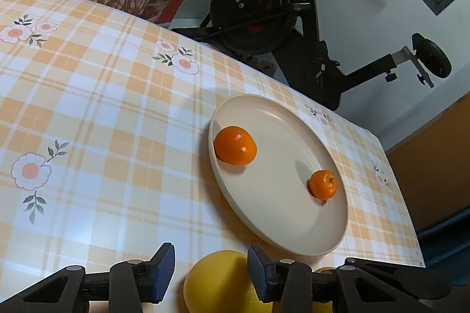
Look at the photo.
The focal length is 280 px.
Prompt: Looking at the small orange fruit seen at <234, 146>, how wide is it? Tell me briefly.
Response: Looks like 4.1 cm.

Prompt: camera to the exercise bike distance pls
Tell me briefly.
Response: Approximately 108.1 cm.

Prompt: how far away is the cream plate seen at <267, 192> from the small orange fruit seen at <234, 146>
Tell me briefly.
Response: Around 6.4 cm, point to point.

